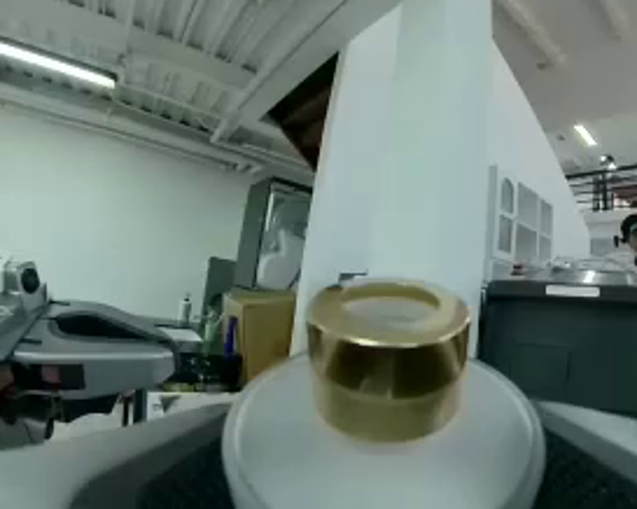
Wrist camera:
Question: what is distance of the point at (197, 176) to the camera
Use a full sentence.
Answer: The camera sees the point at (197, 176) at a depth of 12.1 feet.

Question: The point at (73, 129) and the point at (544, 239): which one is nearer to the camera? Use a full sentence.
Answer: The point at (73, 129) and the point at (544, 239) differ in depth, and the closer of them is the point at (544, 239).

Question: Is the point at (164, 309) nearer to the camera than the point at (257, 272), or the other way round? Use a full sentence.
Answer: Between the point at (257, 272) and the point at (164, 309), the one more in the foreground is the point at (257, 272).

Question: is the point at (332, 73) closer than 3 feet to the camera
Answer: No.

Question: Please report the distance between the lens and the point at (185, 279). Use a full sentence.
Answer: From the lens, the point at (185, 279) is about 12.0 feet away.

